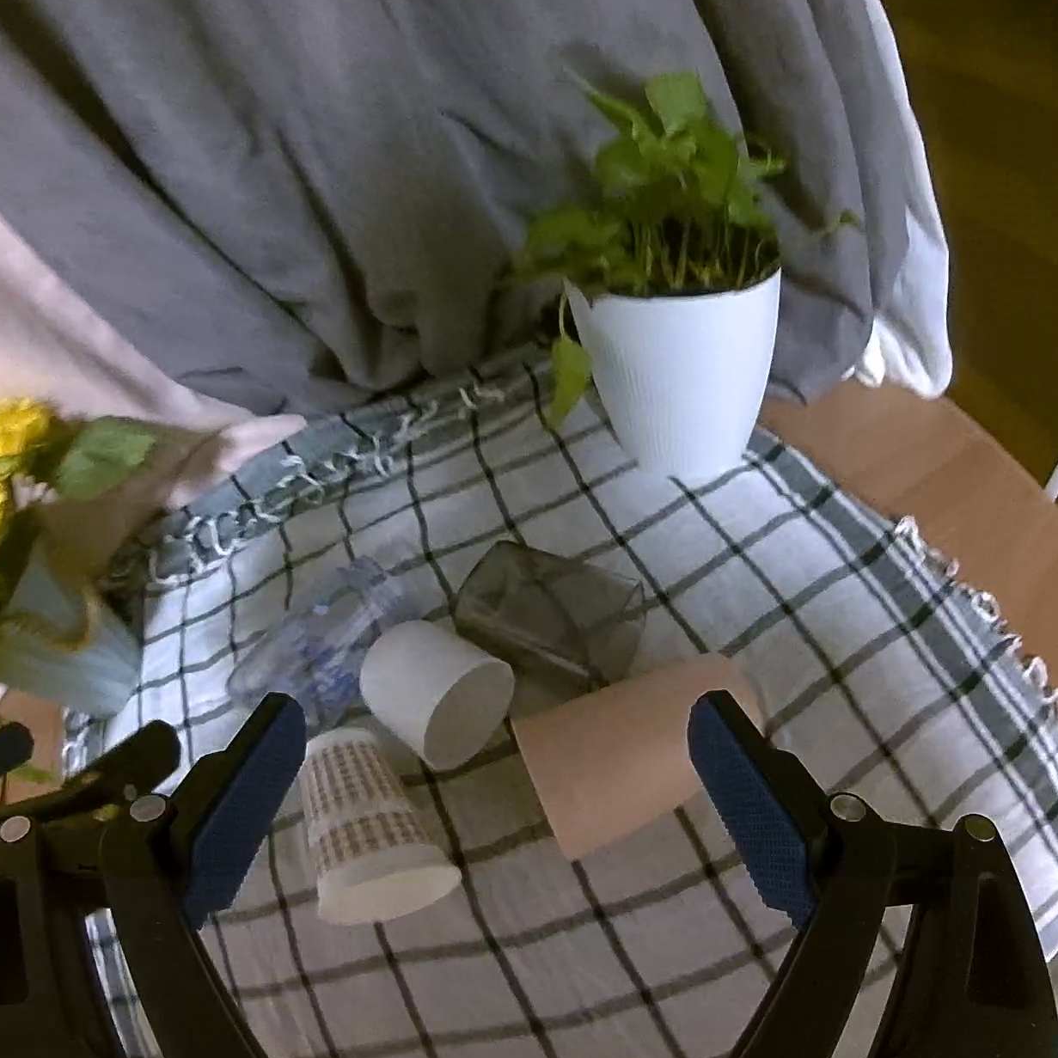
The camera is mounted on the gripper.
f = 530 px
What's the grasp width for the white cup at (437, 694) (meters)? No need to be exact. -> 0.08 meters
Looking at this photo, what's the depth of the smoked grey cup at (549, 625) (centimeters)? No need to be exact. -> 27 centimeters
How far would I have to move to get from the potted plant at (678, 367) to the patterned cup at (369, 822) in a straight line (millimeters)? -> 288 millimeters
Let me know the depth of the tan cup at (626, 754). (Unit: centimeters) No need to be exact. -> 21 centimeters
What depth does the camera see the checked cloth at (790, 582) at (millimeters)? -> 292 millimeters
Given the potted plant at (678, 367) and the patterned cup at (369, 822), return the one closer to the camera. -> the patterned cup
